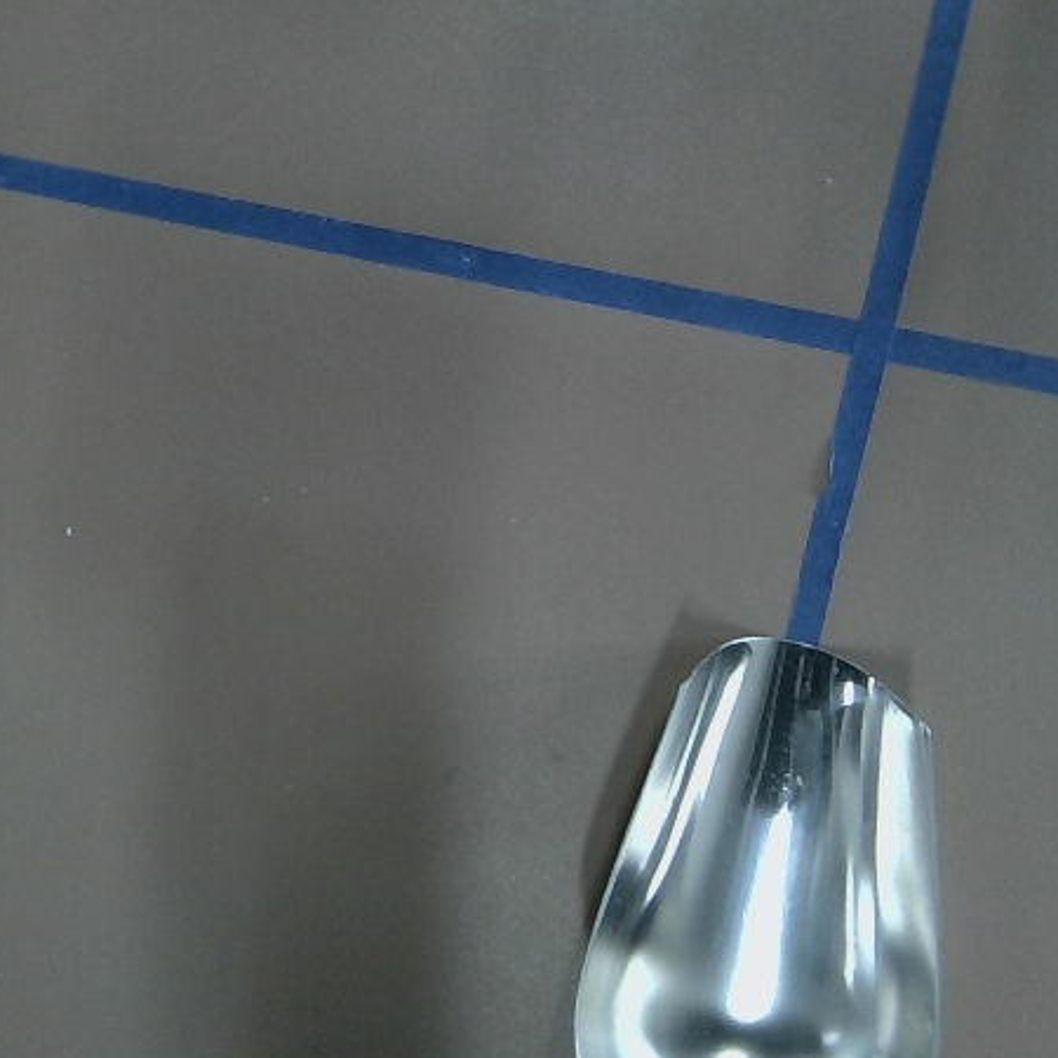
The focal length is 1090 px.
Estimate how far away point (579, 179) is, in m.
0.31
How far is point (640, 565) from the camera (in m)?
0.32
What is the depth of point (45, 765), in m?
0.33
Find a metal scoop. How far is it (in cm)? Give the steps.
Location: (769, 875)
Edge pixels: (617, 861), (936, 861)
Apparent size = 936 - 617 = 319 px
Actual size ≈ 9.1 cm
Distance = focal length * actual size / apparent size = 1090 * 9.1 / 319 = 31.1 cm
